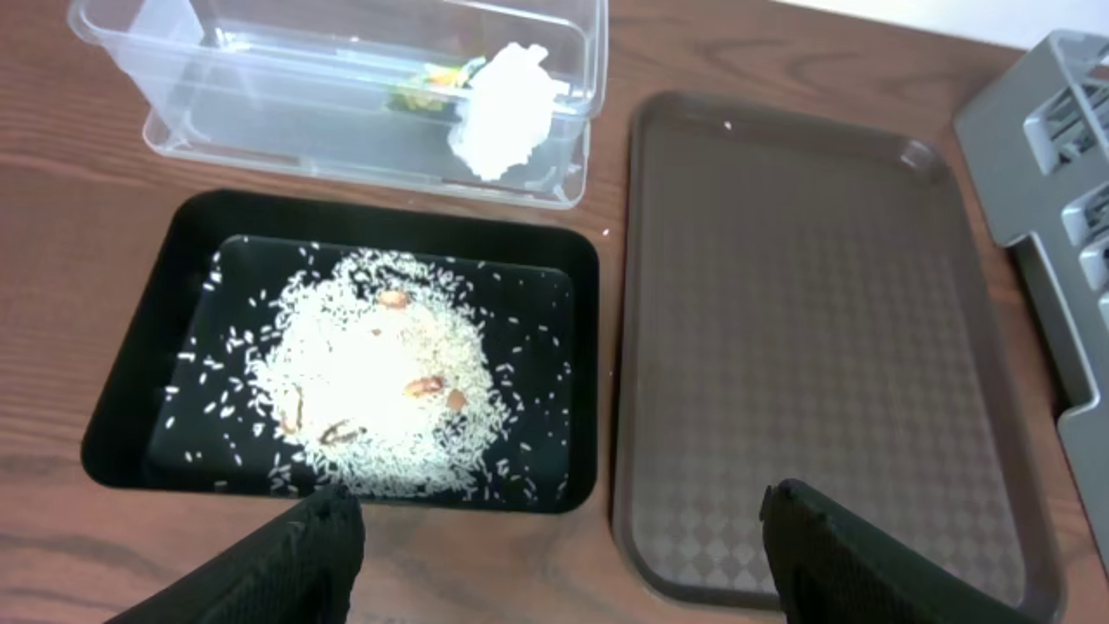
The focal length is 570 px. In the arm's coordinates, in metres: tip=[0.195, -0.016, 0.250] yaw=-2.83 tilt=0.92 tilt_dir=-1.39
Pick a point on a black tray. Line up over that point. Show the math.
Black tray: at (248, 226)
Going straight down, the gripper lands at: (480, 566)
Error right in the image ~ -0.173 m
Error up in the image ~ 0.209 m
Image right, in the arm's axes = (cos(yaw), sin(yaw)) = (cos(-2.83), sin(-2.83)) = (-0.952, -0.307)
Image up, in the arm's axes = (-sin(yaw), cos(yaw)) = (0.307, -0.952)
Move = error right * image right + error up * image up = -0.173 * (-0.952, -0.307) + 0.209 * (0.307, -0.952) = (0.229, -0.146) m
Goal = tip + move = (0.195, -0.016) + (0.229, -0.146) = (0.424, -0.162) m
Distance to move = sqrt(0.229**2 + (-0.146)**2) = 0.272 m
Already lined up (within 0.02 m)? 0.272 >= 0.02, so no
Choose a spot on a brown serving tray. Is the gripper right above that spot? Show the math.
Brown serving tray: at (815, 371)
Going straight down, the gripper lands at: (480, 566)
Error right in the image ~ 0.235 m
Error up in the image ~ 0.132 m
Image right, in the arm's axes = (cos(yaw), sin(yaw)) = (cos(-2.83), sin(-2.83)) = (-0.952, -0.307)
Image up, in the arm's axes = (-sin(yaw), cos(yaw)) = (0.307, -0.952)
Move = error right * image right + error up * image up = 0.235 * (-0.952, -0.307) + 0.132 * (0.307, -0.952) = (-0.183, -0.198) m
Goal = tip + move = (0.195, -0.016) + (-0.183, -0.198) = (0.012, -0.214) m
Distance to move = sqrt((-0.183)**2 + (-0.198)**2) = 0.270 m
Lined up (within 0.02 m)? 0.270 >= 0.02, so no
